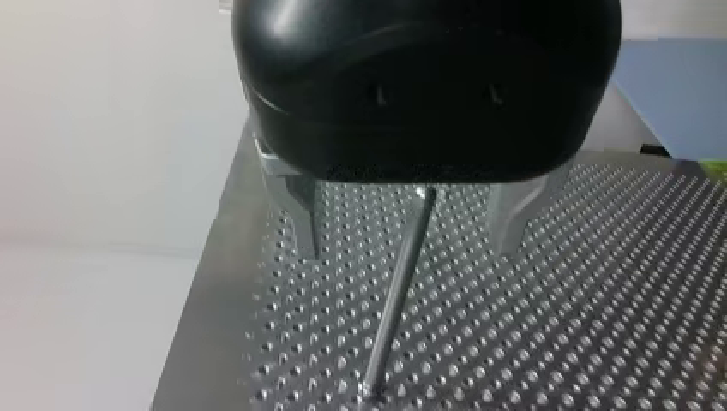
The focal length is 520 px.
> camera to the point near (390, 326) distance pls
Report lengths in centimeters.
Close to 30.7 centimeters.
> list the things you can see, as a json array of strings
["black rounded gripper body", "two grey gripper fingers", "thin metal rod", "metal surface with a dotted texture", "pale blue flat area", "white wall"]
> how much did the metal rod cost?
can't tell from a photo
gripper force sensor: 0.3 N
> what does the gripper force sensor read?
it reads 0.3 N.
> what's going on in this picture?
a black gripper with two grey fingers is over a dotted metal surface, with a thin metal rod between the fingers.
